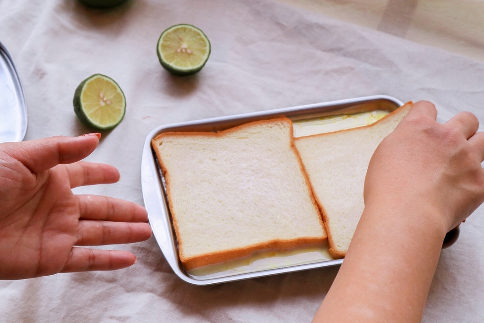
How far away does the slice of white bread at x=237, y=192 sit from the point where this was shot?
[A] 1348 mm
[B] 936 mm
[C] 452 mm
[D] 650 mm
C
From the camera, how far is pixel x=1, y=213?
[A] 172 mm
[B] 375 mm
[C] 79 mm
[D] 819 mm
B
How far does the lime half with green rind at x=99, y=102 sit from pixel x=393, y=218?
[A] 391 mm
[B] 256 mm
B
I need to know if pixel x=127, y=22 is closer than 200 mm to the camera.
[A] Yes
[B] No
B
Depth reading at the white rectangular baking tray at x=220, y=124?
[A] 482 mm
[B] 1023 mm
A
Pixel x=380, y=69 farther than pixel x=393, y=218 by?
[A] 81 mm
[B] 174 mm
B
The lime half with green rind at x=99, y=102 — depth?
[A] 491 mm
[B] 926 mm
A
